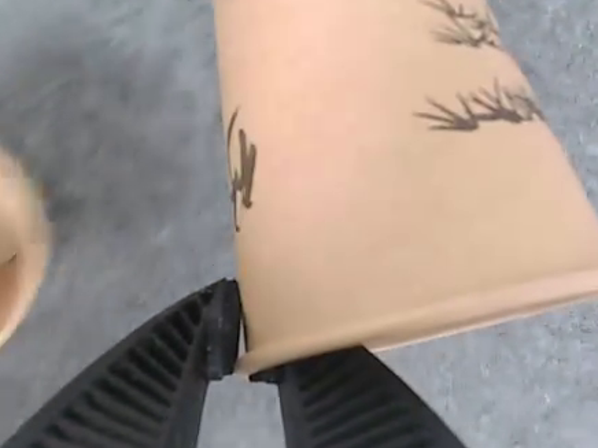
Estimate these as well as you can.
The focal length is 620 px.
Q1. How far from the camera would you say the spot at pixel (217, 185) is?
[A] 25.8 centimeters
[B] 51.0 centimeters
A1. [A]

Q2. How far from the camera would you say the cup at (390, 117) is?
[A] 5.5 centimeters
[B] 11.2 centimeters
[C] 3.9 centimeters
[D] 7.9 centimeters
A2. [B]

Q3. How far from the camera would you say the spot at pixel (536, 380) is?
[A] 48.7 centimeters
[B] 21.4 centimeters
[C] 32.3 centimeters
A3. [C]

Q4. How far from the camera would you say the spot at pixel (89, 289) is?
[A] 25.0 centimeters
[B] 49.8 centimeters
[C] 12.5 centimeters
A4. [A]

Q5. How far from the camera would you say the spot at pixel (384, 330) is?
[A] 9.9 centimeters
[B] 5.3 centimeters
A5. [A]

